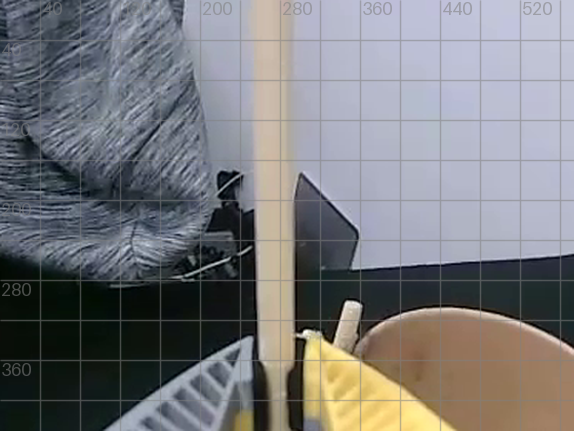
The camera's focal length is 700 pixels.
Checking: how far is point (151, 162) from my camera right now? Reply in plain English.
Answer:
Somewhere near 44.1 centimetres.
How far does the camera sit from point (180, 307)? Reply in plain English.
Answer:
Estimated at 46.1 centimetres.
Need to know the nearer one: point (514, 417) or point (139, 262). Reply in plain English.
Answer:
The closer one is point (514, 417).
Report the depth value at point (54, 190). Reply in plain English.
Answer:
Maybe 48.3 centimetres.
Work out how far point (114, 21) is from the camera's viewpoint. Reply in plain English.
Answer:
That's 43.4 centimetres.
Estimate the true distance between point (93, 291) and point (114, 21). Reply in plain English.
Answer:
About 17.1 centimetres.
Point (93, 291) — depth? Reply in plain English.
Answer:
Somewhere near 45.9 centimetres.
